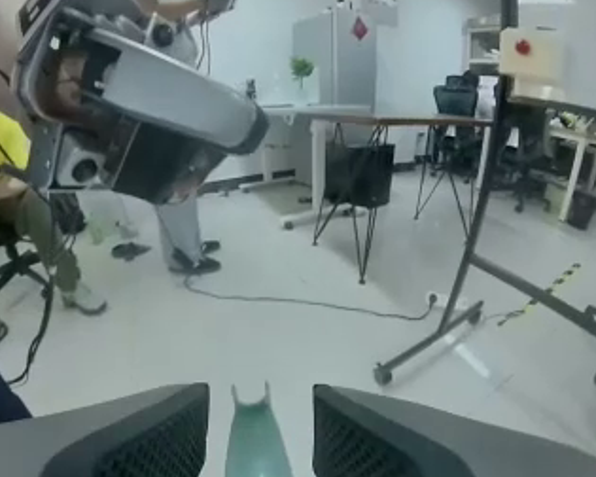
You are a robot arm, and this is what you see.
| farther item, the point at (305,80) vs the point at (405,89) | the point at (405,89) |
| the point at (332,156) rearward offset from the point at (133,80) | 2.2 m |
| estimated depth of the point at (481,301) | 1.2 m |
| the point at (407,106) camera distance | 3.5 m |
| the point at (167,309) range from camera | 1.3 m |
